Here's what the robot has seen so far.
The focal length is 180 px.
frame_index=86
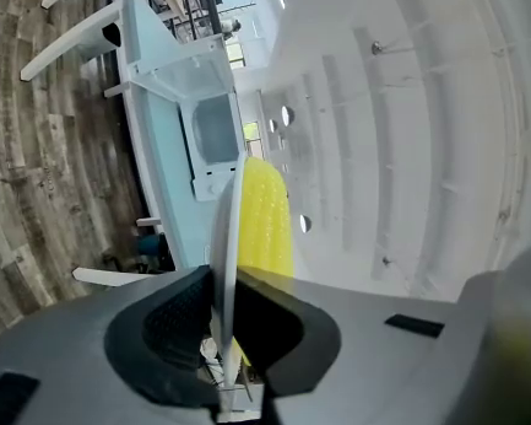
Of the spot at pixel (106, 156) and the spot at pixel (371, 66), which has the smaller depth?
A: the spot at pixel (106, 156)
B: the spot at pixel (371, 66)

A

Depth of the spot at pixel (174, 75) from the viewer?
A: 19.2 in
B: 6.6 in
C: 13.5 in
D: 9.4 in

C

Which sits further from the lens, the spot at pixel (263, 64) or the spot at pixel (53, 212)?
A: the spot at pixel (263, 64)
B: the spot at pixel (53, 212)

A

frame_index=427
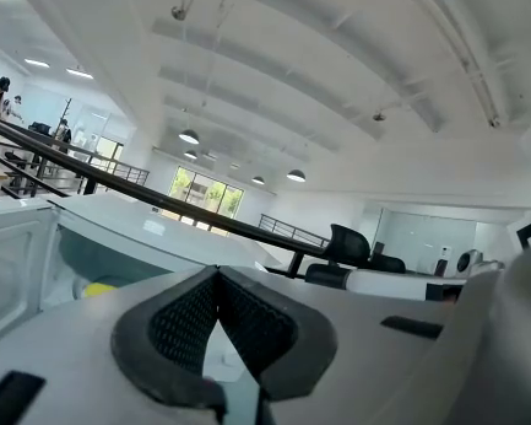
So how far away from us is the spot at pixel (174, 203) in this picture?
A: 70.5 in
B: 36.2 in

B

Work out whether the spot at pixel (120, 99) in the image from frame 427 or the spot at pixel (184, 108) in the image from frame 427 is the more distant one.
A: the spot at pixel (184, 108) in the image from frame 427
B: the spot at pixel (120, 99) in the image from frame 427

A

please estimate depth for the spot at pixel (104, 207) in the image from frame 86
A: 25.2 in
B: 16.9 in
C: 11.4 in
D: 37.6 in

D

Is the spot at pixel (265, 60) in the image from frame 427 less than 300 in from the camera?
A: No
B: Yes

B

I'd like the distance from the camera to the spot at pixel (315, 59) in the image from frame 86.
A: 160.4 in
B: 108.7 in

A

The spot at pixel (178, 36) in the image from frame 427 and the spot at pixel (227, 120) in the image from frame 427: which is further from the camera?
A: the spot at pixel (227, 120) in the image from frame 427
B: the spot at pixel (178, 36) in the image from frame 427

A

